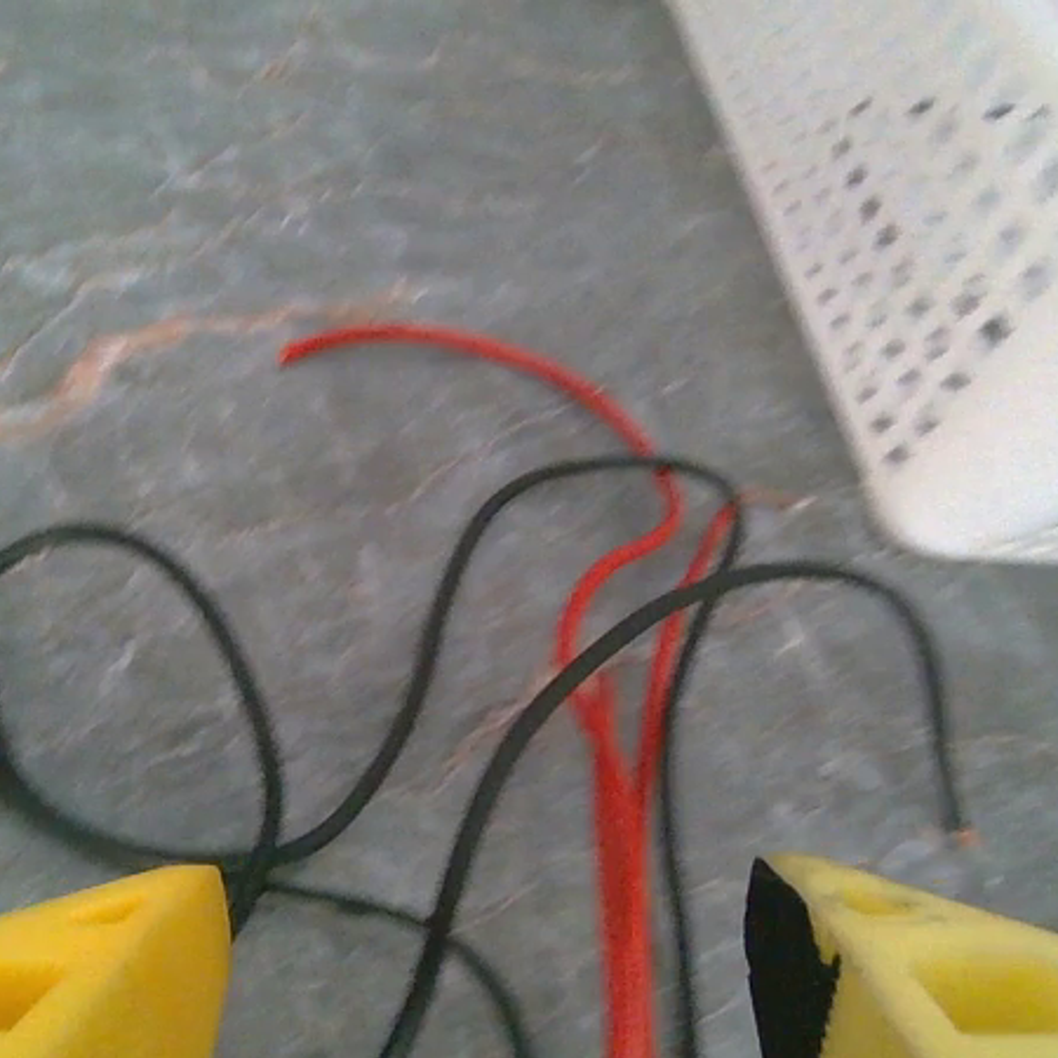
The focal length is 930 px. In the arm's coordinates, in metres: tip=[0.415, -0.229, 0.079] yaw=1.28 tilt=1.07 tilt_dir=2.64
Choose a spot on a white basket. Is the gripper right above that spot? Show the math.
White basket: pixel (990, 182)
Spot straight below the gripper: (345, 999)
Error right in the picture ≈ 0.093 m
Error up in the picture ≈ 0.133 m
Picture right, in the arm's axes = (cos(yaw), sin(yaw)) = (cos(1.28), sin(1.28)) = (0.287, 0.958)
Picture up, in the arm's axes = (-sin(yaw), cos(yaw)) = (-0.958, 0.287)
Move = error right × picture right + error up × picture up = 0.093 × (0.287, 0.958) + 0.133 × (-0.958, 0.287) = (-0.101, 0.127) m
Target = tip + move = (0.415, -0.229) + (-0.101, 0.127) = (0.314, -0.102) m
Length of the move = √((-0.101)² + 0.127²) = 0.162 m
Lined up (within 0.02 m)? 0.162 ≥ 0.02, so no
